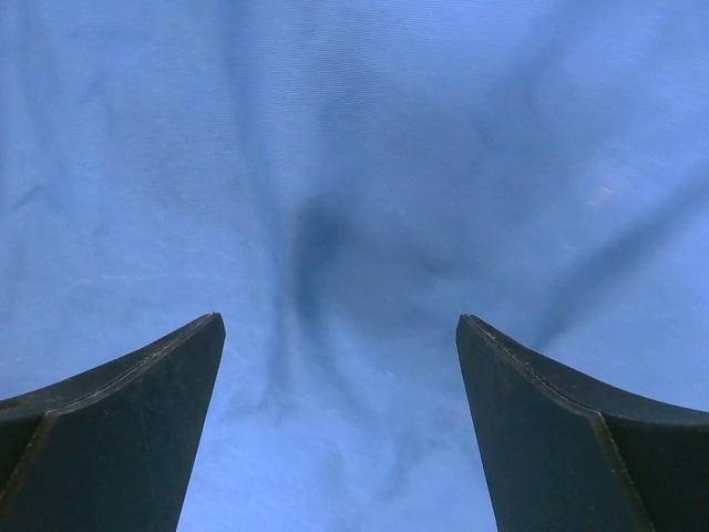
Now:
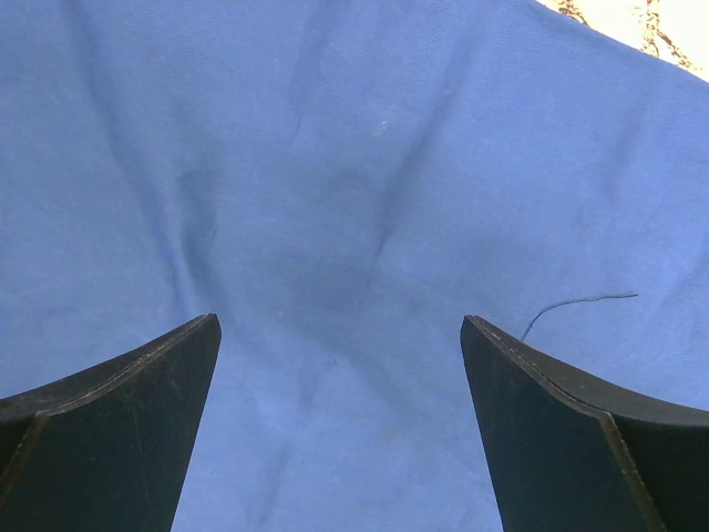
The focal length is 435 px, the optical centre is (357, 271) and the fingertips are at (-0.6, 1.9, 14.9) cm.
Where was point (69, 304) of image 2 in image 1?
[163, 299]
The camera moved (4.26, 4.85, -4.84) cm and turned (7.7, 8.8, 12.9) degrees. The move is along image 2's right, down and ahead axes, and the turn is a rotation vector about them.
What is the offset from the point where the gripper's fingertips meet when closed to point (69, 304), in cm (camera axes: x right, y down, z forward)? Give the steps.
Match in image 1: (163, 299)
Lens distortion: small
Corrected for the turn = (163, 299) rotated by (-7.7, -8.8, -12.9) degrees = (90, 419)
Disparity in y = 419 − 304 = 115 px
Pixels from centre = 419 − 271 = 148 px
Depth = (focal length × move down − pixels from centre × move ahead) / disparity = (435 × 4.85 − 148 × (-4.84)) / 115 = (2109.75 − (-716.32)) / 115 = 2826.07 / 115 = 24.6 cm
Right of the camera ≈ -16.5 cm
Down from the camera ≈ 1.9 cm
From the fingertips = (right, down, depth) − fingertips = (-16.5, 1.9, 24.6) − (-0.6, 1.9, 14.9) = (-15.9, 0.0, 9.7) cm
Between the fingers? no
